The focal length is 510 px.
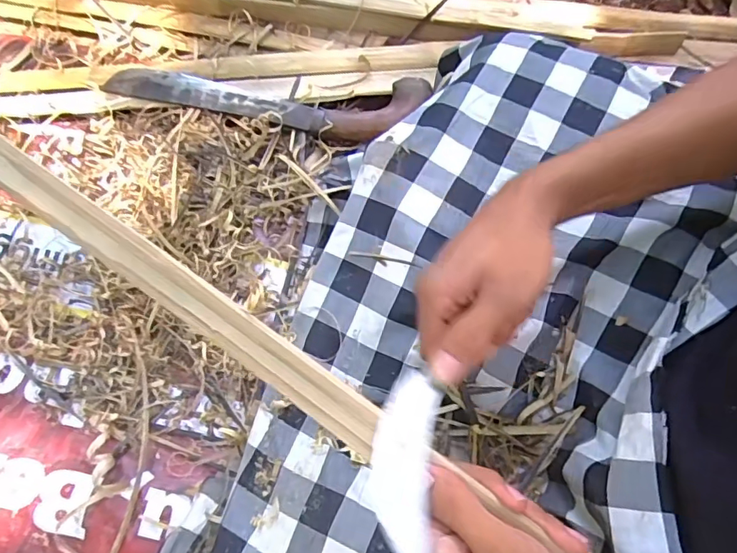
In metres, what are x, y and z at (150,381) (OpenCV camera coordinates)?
(-0.217, 0.105, 0.507)

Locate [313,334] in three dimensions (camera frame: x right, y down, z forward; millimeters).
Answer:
(-47, 49, 433)

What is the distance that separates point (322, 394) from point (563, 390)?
0.227m

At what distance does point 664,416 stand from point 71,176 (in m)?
0.616

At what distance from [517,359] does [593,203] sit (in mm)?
138

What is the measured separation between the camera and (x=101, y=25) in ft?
2.122

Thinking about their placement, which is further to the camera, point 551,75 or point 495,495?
point 551,75

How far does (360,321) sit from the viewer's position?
43.9 centimetres

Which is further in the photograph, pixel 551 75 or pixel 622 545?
pixel 551 75

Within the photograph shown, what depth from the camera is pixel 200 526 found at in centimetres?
43.4

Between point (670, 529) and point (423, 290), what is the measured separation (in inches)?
8.05

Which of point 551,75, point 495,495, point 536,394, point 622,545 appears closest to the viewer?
point 495,495

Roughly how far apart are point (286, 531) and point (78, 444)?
244 mm

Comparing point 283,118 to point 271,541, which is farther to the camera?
point 283,118

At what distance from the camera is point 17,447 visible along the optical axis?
18.75 inches

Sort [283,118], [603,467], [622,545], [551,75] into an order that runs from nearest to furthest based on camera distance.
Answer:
1. [622,545]
2. [603,467]
3. [551,75]
4. [283,118]

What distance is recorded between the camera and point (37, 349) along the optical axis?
50.7 centimetres

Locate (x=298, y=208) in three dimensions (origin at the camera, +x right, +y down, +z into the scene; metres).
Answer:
(-0.079, -0.076, 0.572)

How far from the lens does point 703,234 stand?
0.404 meters

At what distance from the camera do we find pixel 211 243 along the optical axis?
544 mm

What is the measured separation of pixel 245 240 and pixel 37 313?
8.93 inches

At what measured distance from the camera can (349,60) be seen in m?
0.601

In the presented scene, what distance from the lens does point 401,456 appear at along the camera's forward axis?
0.278 meters
